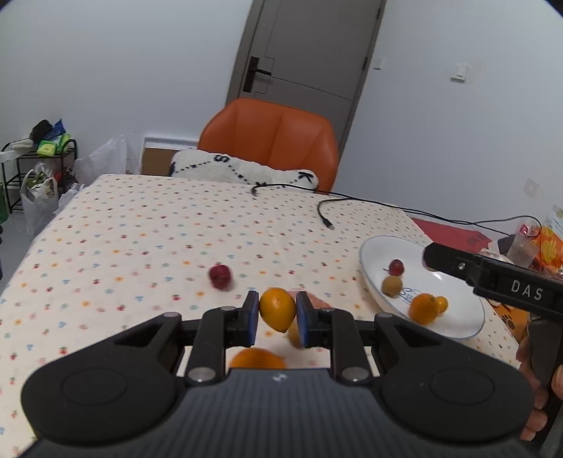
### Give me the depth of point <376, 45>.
Around 136 cm

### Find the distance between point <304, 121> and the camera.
Around 84 cm

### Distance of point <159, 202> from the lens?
Around 38 cm

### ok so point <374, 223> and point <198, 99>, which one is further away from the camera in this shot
Point <198, 99>

